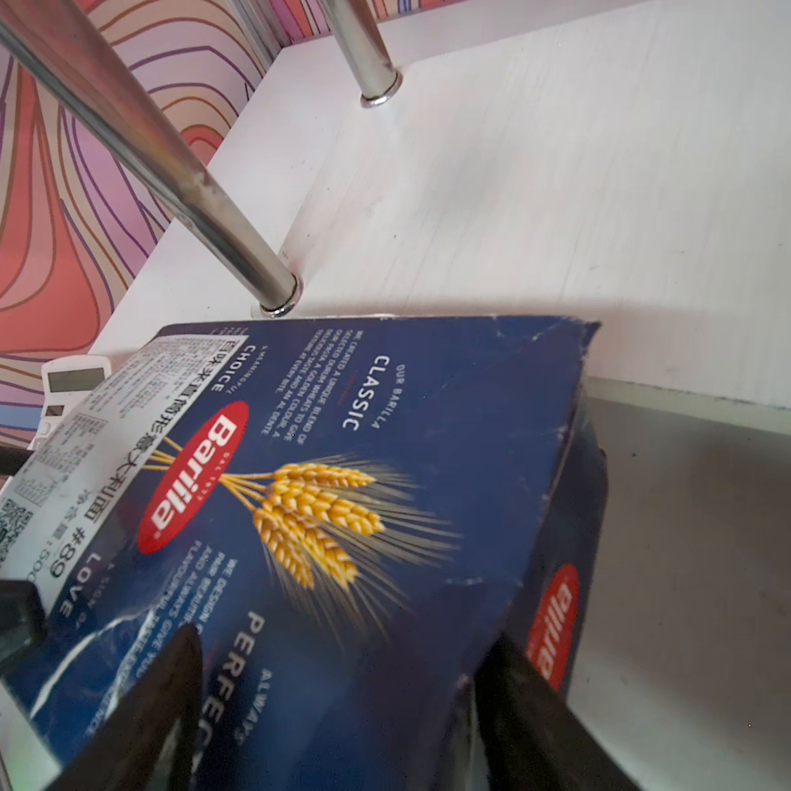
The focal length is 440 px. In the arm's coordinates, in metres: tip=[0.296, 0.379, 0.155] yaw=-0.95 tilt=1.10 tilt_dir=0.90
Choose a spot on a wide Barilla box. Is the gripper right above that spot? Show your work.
Wide Barilla box: pixel (330, 490)
Where the gripper would land: (337, 647)
Offset right in the picture ≈ -0.007 m
Offset up in the picture ≈ 0.037 m
Picture right, in the arm's axes = (cos(yaw), sin(yaw)) = (cos(-0.95), sin(-0.95)) = (0.582, -0.813)
Picture up, in the arm's axes = (-sin(yaw), cos(yaw)) = (0.813, 0.582)
Move = offset right × picture right + offset up × picture up = -0.007 × (0.582, -0.813) + 0.037 × (0.813, 0.582) = (0.026, 0.027) m
New position = tip + move = (0.296, 0.379) + (0.026, 0.027) = (0.322, 0.406) m
Length of the move = √(0.026² + 0.027²) = 0.037 m
Lined up (within 0.02 m)? 0.037 ≥ 0.02, so no
